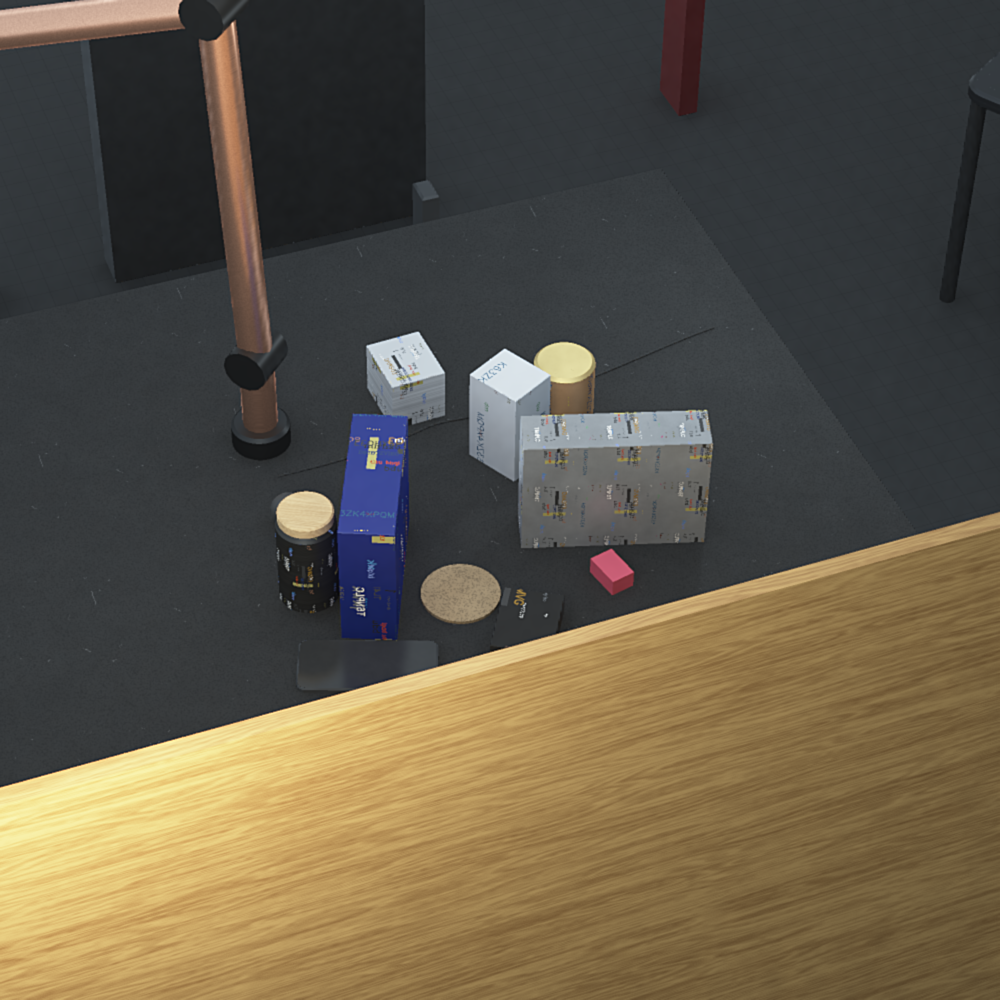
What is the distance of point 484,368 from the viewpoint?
127.11 inches

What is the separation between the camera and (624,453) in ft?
10.169

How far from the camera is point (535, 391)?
3.212m

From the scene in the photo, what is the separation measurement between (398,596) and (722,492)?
44.4 centimetres

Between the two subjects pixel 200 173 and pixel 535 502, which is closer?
pixel 535 502

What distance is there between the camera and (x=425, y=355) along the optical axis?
3.335 meters

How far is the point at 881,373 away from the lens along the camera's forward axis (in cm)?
471.0

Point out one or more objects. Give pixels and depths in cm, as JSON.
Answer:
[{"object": "coaster", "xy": [460, 594], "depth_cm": 313.6}, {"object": "phone", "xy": [359, 663], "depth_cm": 305.0}]

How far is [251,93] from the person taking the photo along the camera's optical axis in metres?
4.688

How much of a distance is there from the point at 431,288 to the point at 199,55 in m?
1.233

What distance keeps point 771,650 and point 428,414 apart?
77.9 cm

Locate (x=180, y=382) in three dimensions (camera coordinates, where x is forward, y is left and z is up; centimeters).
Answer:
(340.1, 40.0, 14.7)

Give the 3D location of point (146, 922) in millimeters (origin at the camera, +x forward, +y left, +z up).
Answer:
(2627, 342, -409)

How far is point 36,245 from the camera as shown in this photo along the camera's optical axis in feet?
16.192

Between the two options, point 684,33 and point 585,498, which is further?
point 684,33

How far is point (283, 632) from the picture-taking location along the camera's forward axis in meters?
3.094

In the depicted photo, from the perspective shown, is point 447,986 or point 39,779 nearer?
point 39,779

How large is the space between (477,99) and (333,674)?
2.446m
